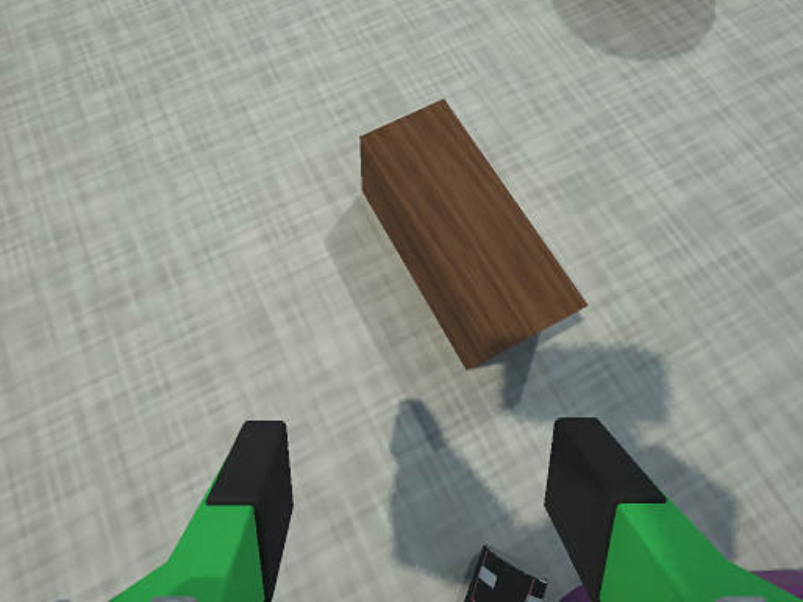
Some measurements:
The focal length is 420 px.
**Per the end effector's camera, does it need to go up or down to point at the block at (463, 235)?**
Up.

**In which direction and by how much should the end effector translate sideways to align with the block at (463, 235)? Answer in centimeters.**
2.6 centimetres right.

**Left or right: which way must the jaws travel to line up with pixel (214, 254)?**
Left.

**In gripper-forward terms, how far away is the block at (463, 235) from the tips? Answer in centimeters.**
8.8 centimetres.

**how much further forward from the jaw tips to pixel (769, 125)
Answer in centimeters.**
17.9 centimetres.

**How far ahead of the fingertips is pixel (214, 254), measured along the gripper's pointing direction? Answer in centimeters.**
13.3 centimetres.

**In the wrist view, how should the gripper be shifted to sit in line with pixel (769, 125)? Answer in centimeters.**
21.8 centimetres right and 9.0 centimetres up.

